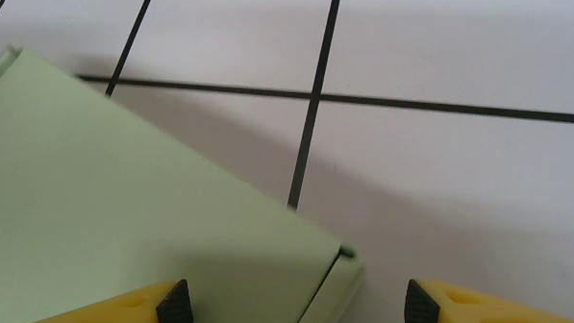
1. From fingertips to the pale green block, what's the distance? In m, please. Digits only.
0.065
